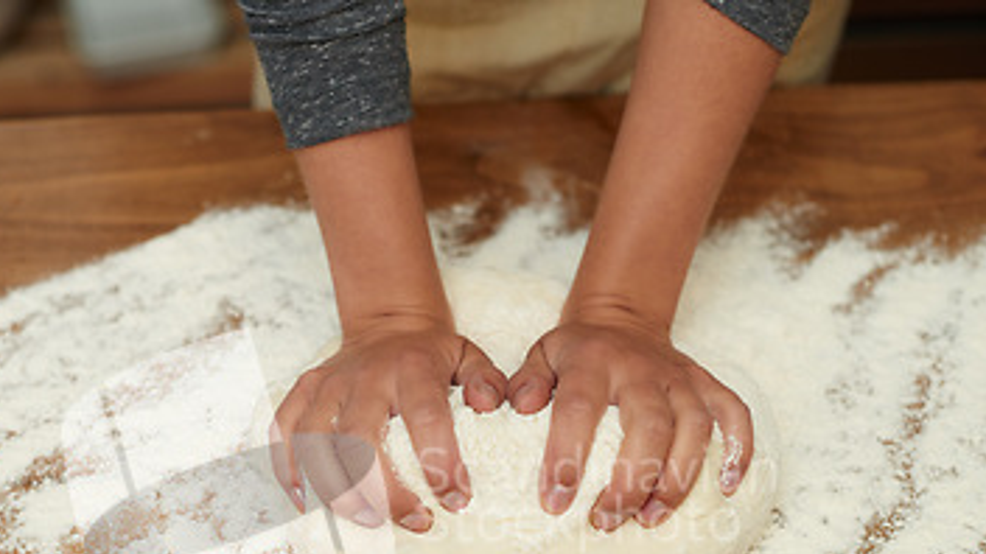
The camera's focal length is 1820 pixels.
How far off is the raw dough near (511, 521) from whoever took this picture? Give it in mm. No need to be exact. Reply in plain English.

Close to 934mm.

Which lies at a shorter distance from the camera: the surface at (544, 423) or the surface at (754, 317)? Reply in plain English.

The surface at (544, 423) is closer.

Which sits further from the lens, the surface at (236, 314) or the surface at (729, 6)? Reply in plain English.

The surface at (236, 314), I'd say.

Please compute the straight-line distance between the raw dough near (511, 521) and the surface at (754, 317). Give it in mm. No need to be exact. Reply in plain English.

Roughly 259mm.

